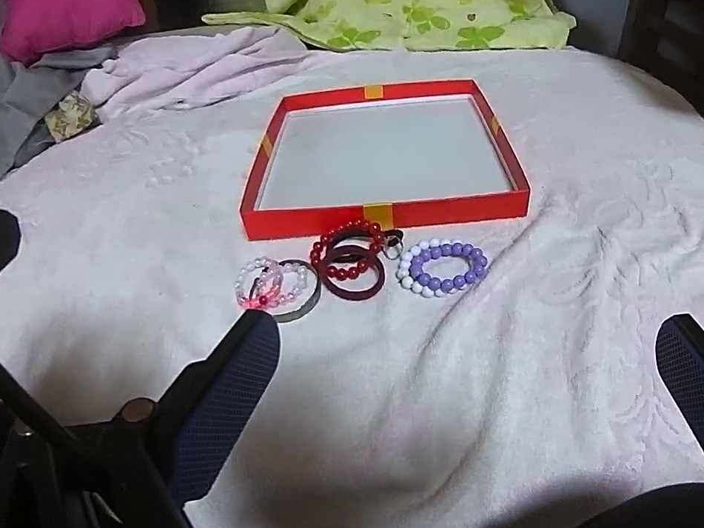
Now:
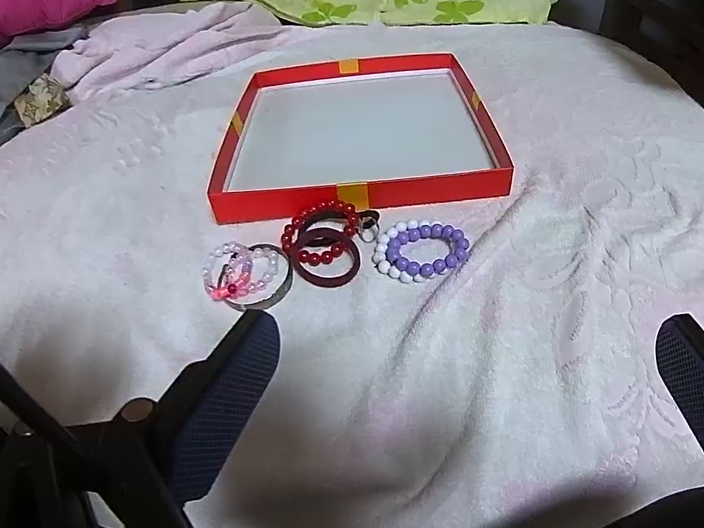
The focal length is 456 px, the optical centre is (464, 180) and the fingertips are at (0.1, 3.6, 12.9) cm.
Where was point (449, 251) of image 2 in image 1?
[468, 268]
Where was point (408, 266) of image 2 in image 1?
[430, 281]
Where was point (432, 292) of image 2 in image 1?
[452, 306]
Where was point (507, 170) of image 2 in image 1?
[524, 192]
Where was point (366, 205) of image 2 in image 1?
[391, 224]
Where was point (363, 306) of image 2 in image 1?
[386, 319]
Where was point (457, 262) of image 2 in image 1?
[475, 278]
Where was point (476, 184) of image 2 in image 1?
[495, 205]
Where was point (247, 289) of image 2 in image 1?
[277, 301]
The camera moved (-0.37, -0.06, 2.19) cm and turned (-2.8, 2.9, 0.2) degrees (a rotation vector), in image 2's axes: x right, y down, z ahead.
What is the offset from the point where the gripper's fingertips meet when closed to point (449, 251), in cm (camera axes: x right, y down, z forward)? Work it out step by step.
Same point in image 1: (468, 268)
Lens distortion: small
Corrected for the turn = (468, 268) rotated by (2.8, -2.9, -0.2) degrees = (445, 245)
Disparity in y = 245 − 251 = -6 px, too small to triangulate
Depth ≈ 34.5 cm
Right of the camera = (x − centre x) × depth / focal length = (449 − 464) × 34.5 / 456 = -1.1 cm
Down from the camera = (y − centre y) × depth / focal length = (251 − 180) × 34.5 / 456 = 5.4 cm
From the fingertips = (right, down, depth) − fingertips = (-1.1, 5.4, 34.5) − (0.1, 3.6, 12.9) = (-1.2, 1.8, 21.6) cm
Between the fingers? no
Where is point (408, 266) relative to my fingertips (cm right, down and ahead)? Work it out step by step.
Same point in image 1: (430, 281)
Lens distortion: small
Corrected for the turn = (430, 281) rotated by (2.8, -2.9, -0.2) degrees = (407, 258)
Disparity in y = 258 − 266 = -8 px, too small to triangulate
Depth ≈ 31.3 cm
Right of the camera ≈ -4.0 cm
Down from the camera ≈ 6.0 cm
From the fingertips = (right, down, depth) − fingertips = (-4.0, 6.0, 31.3) − (0.1, 3.6, 12.9) = (-4.1, 2.4, 18.4) cm
Between the fingers? no
